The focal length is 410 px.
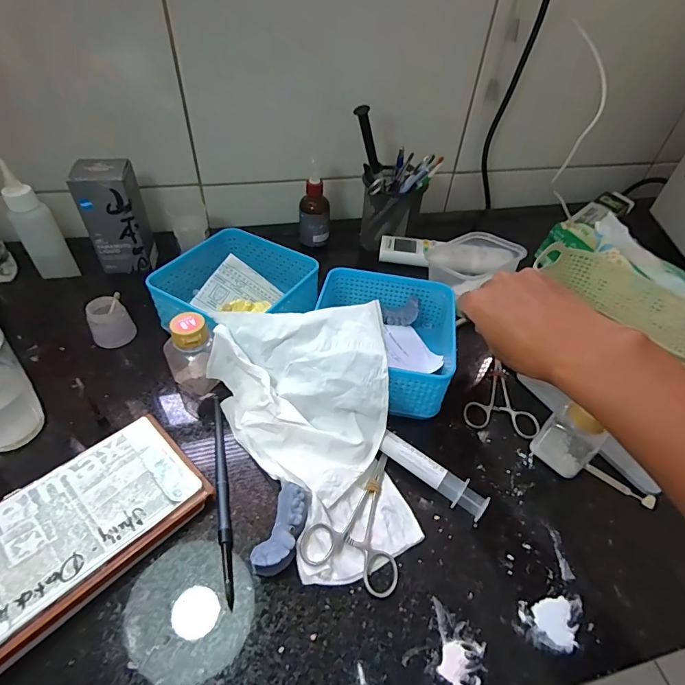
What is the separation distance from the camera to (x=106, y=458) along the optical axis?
313 millimetres

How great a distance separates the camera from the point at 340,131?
24.64 inches

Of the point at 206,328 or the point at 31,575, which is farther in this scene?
the point at 206,328

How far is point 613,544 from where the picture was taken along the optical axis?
310 mm

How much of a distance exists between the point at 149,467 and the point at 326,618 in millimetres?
166

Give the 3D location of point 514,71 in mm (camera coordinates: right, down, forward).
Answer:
(239, -377, 568)

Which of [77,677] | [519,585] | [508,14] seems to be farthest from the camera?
[508,14]

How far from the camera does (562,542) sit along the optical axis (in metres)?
0.310

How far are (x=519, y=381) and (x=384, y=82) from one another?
18.36 inches

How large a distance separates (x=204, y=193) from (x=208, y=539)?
492 mm

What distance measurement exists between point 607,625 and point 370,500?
0.174 metres

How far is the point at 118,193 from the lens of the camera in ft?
1.462

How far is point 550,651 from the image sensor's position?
10.27 inches

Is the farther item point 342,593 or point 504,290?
point 504,290

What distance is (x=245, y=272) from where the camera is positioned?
1.418ft

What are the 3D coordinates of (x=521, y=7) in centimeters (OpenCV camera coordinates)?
(23.0, -42.9, 52.4)

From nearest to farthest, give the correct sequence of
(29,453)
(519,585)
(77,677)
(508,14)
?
(77,677) → (519,585) → (29,453) → (508,14)

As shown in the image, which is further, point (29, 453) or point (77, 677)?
point (29, 453)

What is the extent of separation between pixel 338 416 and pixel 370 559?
11.0 centimetres

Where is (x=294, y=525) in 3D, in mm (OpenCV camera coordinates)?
(-34, 129, 288)

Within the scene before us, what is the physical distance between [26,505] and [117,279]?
0.316 meters

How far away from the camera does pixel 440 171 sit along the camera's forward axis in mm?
682

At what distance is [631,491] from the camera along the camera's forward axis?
337 mm
